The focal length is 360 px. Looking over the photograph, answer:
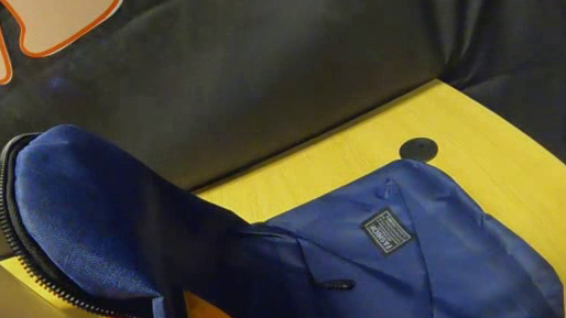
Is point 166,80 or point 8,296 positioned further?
point 166,80

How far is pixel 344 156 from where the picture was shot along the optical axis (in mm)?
530

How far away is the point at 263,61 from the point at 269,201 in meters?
0.223

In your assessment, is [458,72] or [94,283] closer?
[94,283]

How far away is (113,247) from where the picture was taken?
0.341ft

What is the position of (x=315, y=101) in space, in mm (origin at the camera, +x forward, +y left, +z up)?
(524, -51, 95)

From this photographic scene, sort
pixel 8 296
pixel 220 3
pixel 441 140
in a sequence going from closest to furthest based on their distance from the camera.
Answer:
pixel 8 296 → pixel 220 3 → pixel 441 140

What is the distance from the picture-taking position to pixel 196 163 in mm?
532

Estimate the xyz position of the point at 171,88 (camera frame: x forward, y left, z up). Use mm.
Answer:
(439, 144, 106)

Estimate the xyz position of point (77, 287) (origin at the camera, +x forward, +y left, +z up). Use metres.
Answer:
(0.094, 0.064, -0.050)

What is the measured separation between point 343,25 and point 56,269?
471 mm

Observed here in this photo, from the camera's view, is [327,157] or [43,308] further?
[327,157]

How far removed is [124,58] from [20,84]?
0.149 metres

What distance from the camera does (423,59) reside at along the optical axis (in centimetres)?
53.9

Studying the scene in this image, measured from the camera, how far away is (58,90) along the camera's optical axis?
382 millimetres

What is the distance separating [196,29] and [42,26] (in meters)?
0.195

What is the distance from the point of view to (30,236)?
0.092m

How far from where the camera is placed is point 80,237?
3.86 inches

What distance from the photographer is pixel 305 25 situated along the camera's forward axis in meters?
0.442

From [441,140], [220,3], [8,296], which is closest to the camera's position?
[8,296]

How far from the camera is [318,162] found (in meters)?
0.540

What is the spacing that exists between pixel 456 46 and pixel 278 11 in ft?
1.115

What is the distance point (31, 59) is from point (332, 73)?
413 mm
